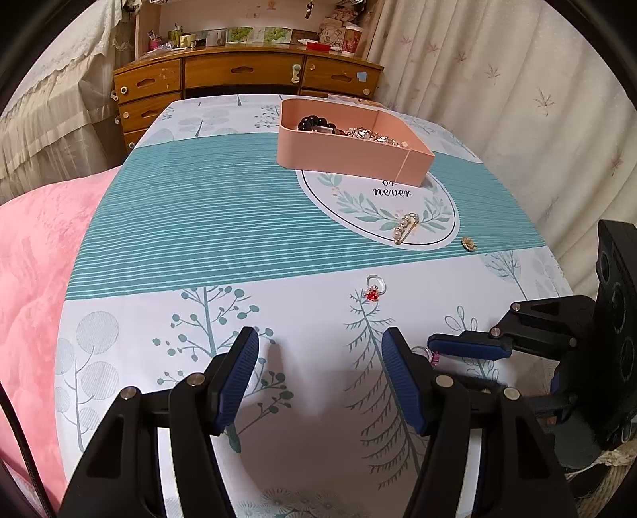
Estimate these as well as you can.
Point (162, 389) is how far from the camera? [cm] about 11.2 centimeters
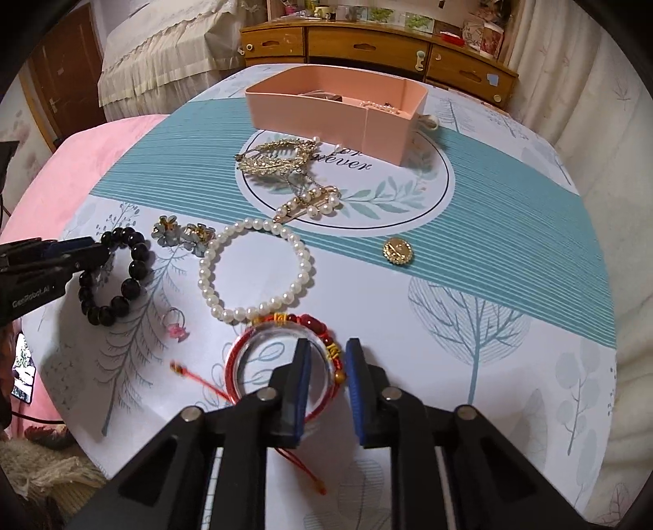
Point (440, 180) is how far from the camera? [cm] about 19.5 centimeters
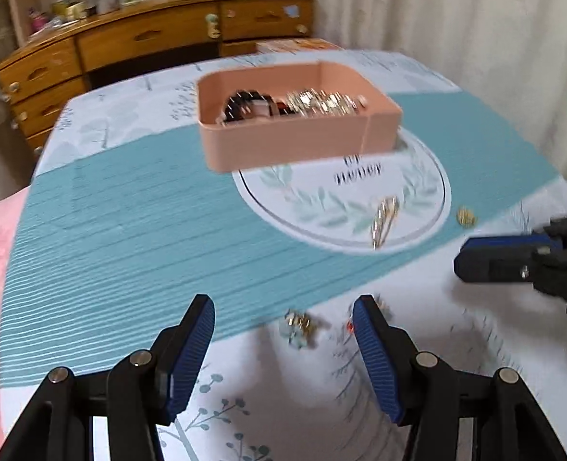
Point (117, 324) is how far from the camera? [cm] about 15.7 centimeters
